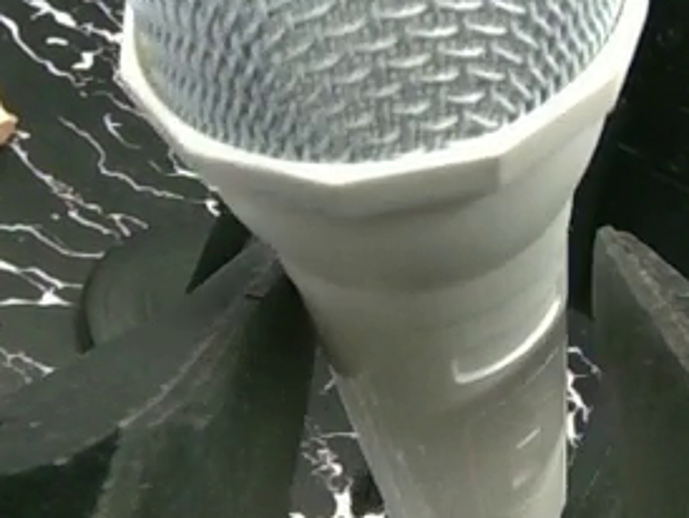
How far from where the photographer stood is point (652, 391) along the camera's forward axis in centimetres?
10.3

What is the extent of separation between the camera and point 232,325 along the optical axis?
0.345 feet

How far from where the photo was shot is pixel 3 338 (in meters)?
0.49

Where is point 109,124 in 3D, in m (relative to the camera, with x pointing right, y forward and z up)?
(-0.132, 0.575, 0.078)

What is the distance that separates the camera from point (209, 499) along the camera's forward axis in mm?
94

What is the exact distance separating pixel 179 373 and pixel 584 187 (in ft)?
0.47

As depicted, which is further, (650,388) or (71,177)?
(71,177)

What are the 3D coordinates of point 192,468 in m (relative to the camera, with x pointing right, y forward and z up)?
(-0.012, 0.087, -0.017)

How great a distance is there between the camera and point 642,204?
21.2 centimetres

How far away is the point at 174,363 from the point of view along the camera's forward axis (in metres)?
0.10

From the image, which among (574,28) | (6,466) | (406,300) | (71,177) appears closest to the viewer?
(6,466)

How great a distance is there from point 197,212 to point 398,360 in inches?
17.87

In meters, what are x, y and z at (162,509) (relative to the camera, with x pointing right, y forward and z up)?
(-0.013, 0.080, -0.019)

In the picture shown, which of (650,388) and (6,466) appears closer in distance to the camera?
(6,466)

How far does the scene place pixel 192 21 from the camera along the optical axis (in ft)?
0.26

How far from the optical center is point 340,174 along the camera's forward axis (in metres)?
0.09

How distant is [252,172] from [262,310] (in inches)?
1.18

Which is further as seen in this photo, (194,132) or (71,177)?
(71,177)

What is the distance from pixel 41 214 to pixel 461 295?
457 mm

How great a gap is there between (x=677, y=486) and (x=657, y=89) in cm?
12.1

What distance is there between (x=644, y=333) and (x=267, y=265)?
47 mm

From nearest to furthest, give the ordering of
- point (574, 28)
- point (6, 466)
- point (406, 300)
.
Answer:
point (6, 466)
point (574, 28)
point (406, 300)

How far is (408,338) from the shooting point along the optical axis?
0.379ft
